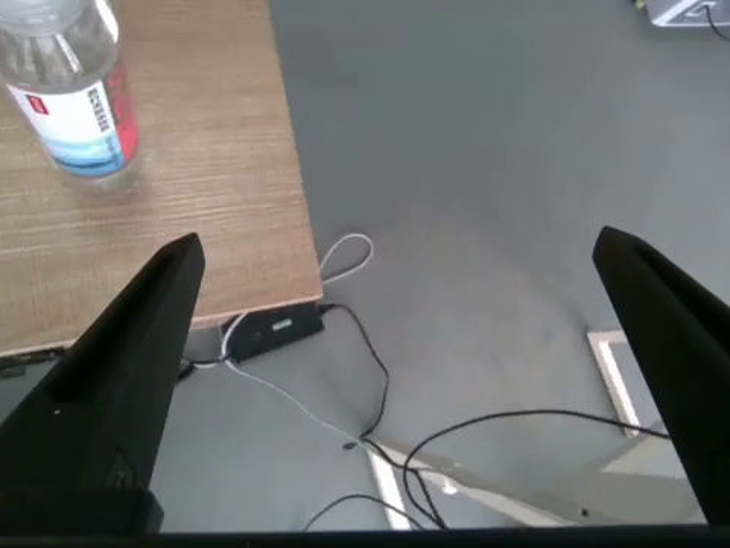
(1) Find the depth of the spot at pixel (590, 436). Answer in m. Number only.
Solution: 1.374
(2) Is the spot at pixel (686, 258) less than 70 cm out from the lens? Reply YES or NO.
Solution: NO
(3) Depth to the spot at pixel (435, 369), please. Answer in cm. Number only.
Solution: 124.9
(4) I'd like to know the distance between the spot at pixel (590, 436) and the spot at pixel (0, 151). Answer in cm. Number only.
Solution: 146.3
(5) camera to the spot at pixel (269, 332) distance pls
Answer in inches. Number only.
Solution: 42.6
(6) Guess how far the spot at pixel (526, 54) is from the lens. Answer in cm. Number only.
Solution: 148.6
